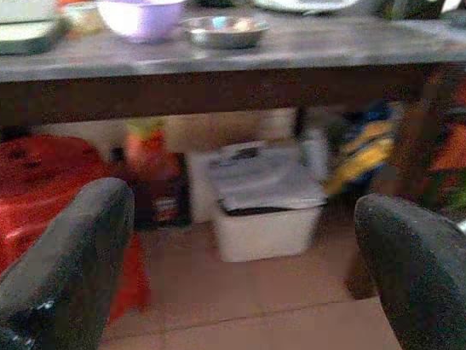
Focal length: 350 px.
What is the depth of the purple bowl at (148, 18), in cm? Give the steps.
Physical size ≈ 12.7 cm
Endpoints: (102, 18), (180, 18)
Size in pixels = 180 - 102 = 78 px
Depth = focal length × physical size / size in pixels = 350 × 12.7 / 78 = 57.0 cm
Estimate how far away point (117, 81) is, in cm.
50.2
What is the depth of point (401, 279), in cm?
7.8
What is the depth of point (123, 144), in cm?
117.9
